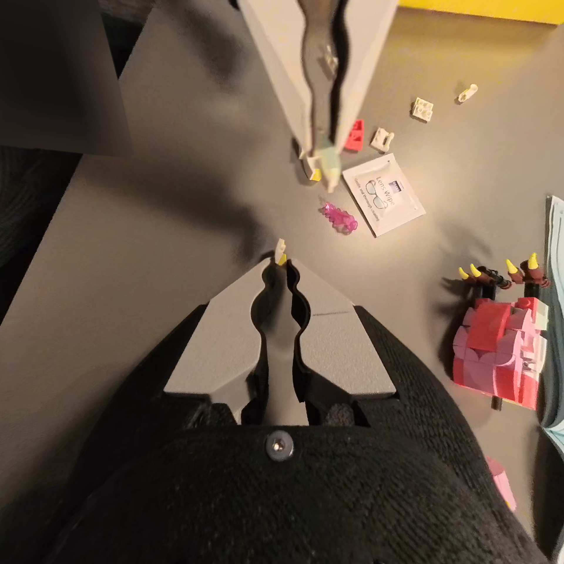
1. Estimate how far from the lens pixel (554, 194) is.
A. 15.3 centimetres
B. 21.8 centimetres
B
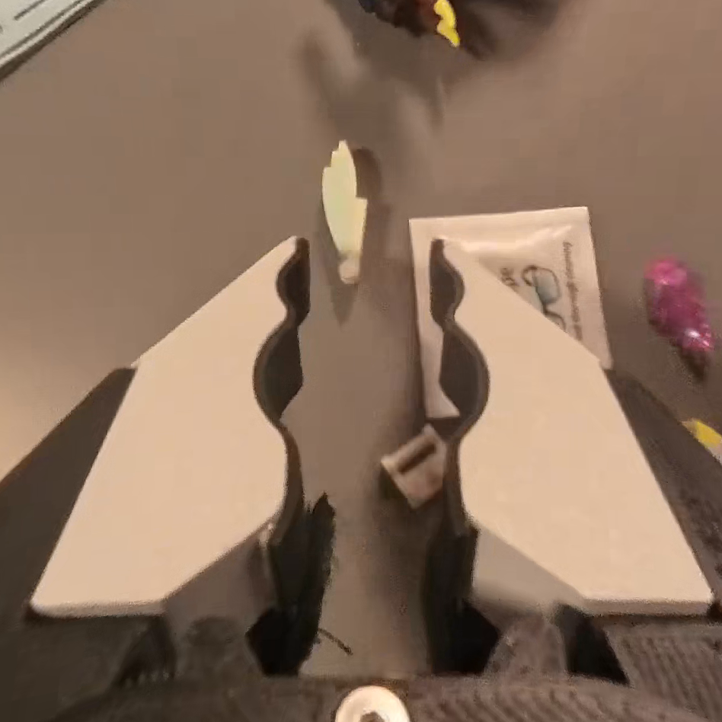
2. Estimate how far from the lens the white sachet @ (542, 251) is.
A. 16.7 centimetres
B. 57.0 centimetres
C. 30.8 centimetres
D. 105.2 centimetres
A
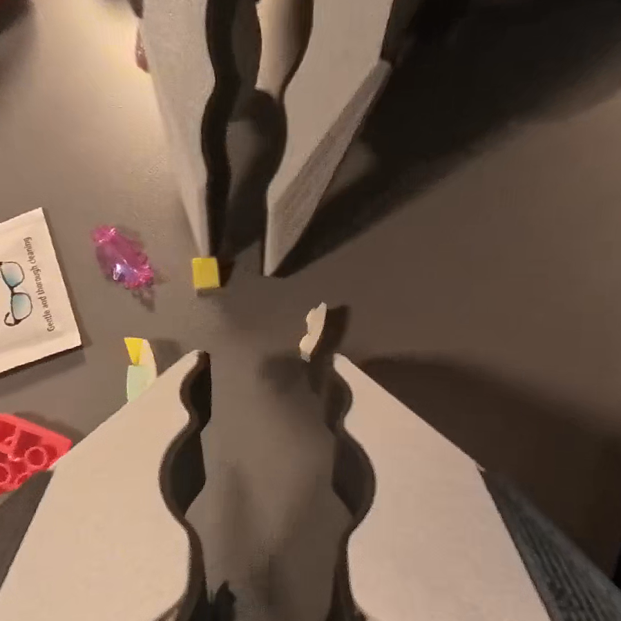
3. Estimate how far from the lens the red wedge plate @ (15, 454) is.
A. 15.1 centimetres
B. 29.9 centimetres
A
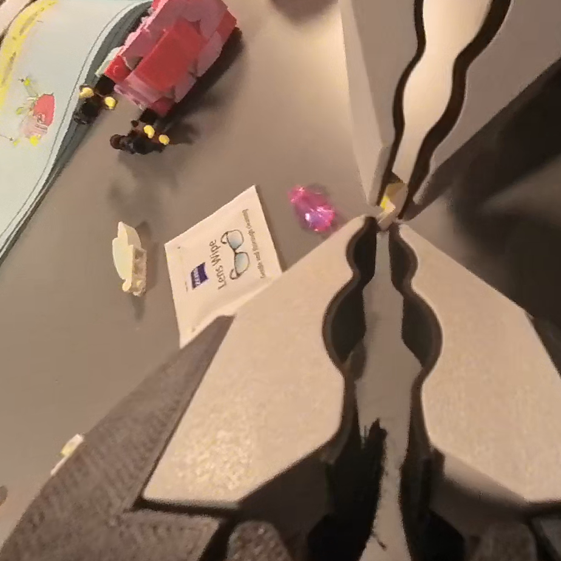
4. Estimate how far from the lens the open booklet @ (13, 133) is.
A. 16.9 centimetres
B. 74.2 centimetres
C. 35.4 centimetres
C
